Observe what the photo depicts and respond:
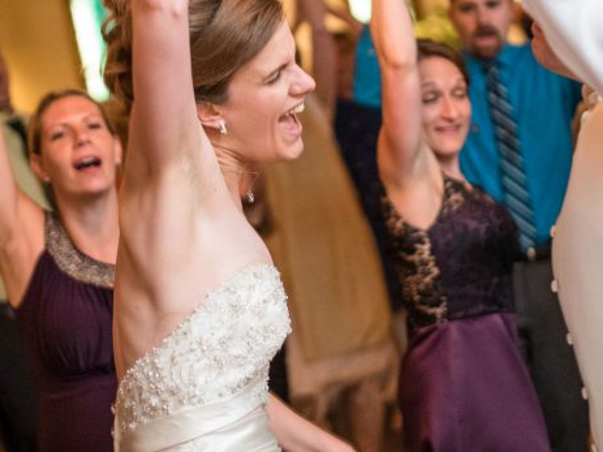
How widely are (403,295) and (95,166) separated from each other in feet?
2.72

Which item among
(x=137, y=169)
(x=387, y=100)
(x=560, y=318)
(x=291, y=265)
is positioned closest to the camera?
(x=137, y=169)

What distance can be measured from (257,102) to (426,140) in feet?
4.76

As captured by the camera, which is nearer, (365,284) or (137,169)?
(137,169)

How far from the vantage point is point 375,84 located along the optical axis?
5.16m

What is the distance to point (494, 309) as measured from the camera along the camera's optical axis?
3110 mm

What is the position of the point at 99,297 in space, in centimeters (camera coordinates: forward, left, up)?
(272, 43, -15)

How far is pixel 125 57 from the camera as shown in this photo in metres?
2.09

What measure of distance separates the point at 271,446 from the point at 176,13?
24.6 inches

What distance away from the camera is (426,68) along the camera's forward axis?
11.6ft

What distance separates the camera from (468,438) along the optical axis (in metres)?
2.91

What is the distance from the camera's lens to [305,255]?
4717 mm

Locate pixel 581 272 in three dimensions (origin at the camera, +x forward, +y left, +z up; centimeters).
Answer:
(185, -40, -7)

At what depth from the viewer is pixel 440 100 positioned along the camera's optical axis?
346 centimetres

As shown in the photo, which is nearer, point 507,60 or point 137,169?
point 137,169

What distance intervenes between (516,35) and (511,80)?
19.6 feet

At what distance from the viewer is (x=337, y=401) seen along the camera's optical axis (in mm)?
4875

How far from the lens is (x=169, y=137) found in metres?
1.65

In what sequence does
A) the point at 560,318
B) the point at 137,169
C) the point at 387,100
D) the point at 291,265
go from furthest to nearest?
the point at 291,265 → the point at 560,318 → the point at 387,100 → the point at 137,169

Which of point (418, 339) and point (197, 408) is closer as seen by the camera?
point (197, 408)

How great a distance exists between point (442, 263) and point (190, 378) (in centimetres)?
144

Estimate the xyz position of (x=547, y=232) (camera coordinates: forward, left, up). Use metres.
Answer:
(4.06, -0.77, -0.02)

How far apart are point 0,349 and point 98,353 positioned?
4.32 feet
